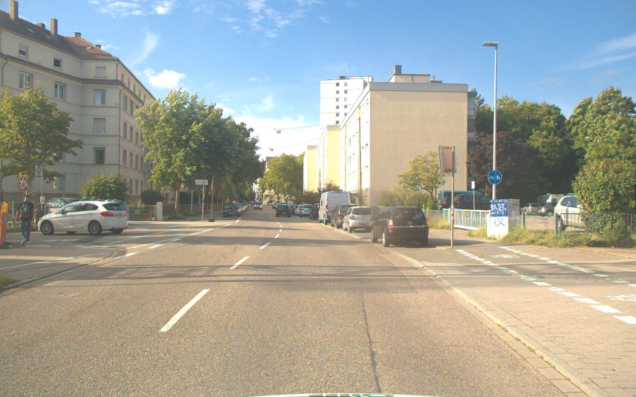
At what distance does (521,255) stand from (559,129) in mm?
64064

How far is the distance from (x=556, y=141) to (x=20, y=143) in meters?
57.9

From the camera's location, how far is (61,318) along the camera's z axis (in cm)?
710

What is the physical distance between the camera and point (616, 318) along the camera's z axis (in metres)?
6.78

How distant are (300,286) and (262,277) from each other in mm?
1504

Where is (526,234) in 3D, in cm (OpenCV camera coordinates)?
(785, 143, 2065)

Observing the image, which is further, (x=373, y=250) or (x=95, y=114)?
(x=95, y=114)

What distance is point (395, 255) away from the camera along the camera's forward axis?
16.9 metres

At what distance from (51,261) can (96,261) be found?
109 cm

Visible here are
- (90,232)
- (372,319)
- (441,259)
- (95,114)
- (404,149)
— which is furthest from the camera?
(404,149)

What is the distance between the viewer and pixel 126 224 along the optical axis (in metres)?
25.3

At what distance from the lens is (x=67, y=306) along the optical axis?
7973mm

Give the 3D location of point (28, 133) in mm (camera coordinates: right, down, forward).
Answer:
(-17613, -3549, 32017)

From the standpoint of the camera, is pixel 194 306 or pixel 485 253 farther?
pixel 485 253

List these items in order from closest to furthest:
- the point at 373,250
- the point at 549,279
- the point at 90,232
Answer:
the point at 549,279 < the point at 373,250 < the point at 90,232

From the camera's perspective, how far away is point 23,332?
650 centimetres

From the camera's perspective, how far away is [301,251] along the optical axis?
1770 centimetres

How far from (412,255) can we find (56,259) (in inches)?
406

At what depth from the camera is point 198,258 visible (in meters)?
14.7

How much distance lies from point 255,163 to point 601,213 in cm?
5784

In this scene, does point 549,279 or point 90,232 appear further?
point 90,232

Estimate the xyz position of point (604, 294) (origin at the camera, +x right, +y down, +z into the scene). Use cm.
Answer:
(460, 155, 874)

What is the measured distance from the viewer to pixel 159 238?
2292 cm
